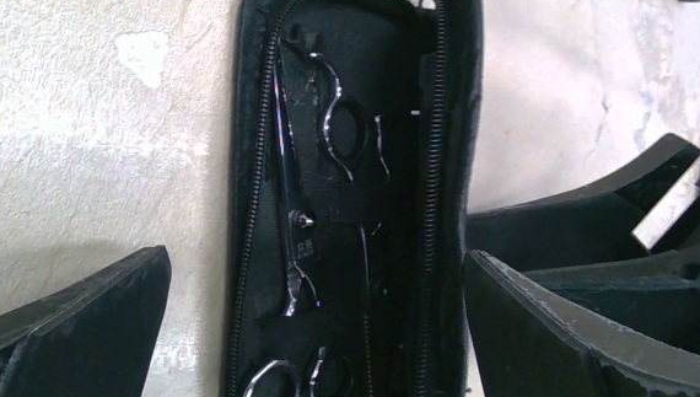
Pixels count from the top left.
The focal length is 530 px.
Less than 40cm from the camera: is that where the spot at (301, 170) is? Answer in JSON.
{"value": true}
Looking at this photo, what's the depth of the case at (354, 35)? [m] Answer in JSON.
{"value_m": 0.211}
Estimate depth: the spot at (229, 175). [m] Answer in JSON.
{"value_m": 0.183}
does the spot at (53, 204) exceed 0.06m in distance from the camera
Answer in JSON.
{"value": true}
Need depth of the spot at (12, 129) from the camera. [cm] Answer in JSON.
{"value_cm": 13.7}
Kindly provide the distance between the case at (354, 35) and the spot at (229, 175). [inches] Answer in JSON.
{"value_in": 3.1}
